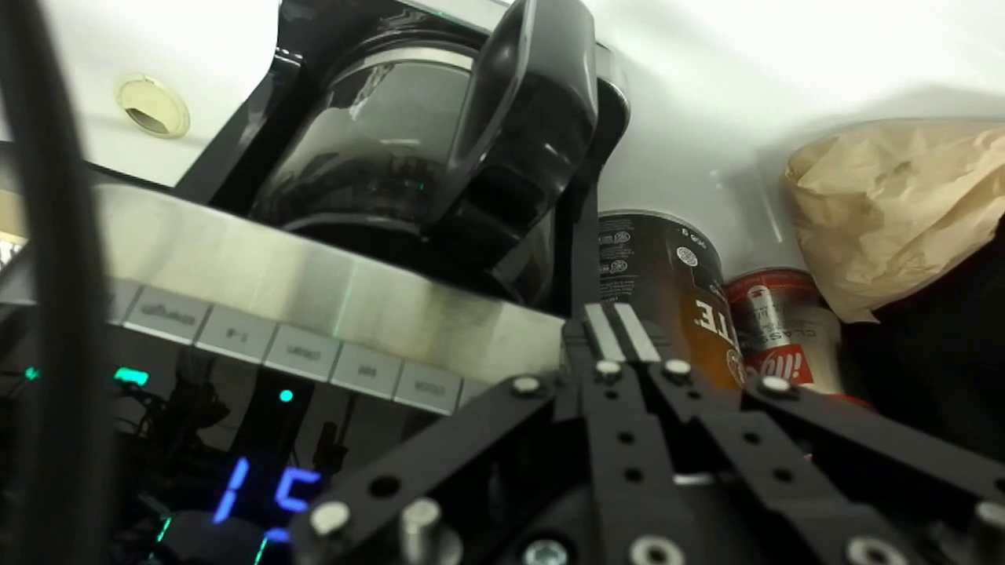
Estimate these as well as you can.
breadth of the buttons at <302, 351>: 0.6 inches
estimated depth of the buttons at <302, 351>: 5.9 inches
